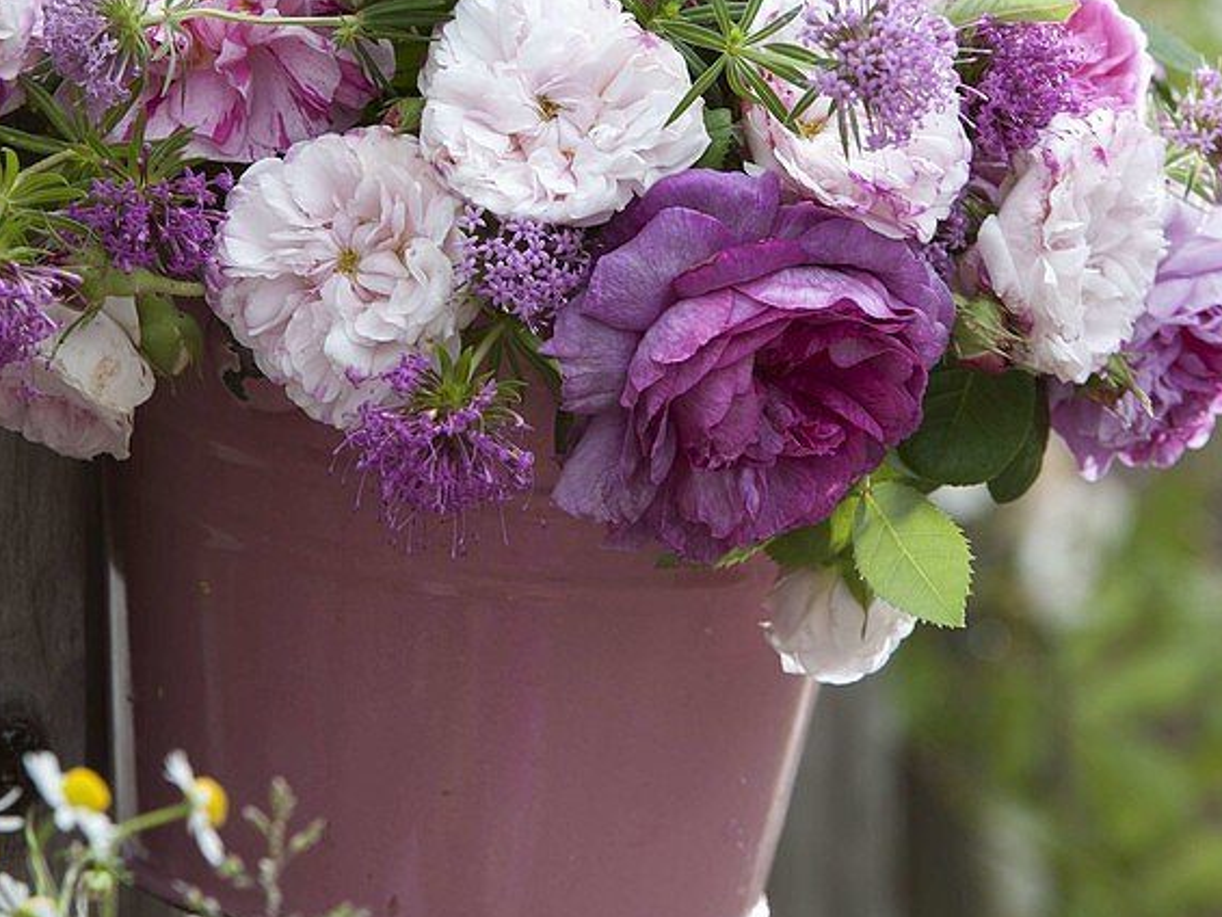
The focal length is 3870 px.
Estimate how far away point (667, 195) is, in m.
0.721
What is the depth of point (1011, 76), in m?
0.751
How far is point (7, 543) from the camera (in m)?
0.837
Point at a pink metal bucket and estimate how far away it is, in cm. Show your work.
Position in the image: (448, 706)
Edges: (120, 530), (766, 872)
Span in the image = sqrt((766 - 120)^2 + (872 - 530)^2) = 731 px
Real span: about 15.0 cm
Depth = focal length * real span / span in the image = 3870 * 15.0 / 731 = 79.4 cm
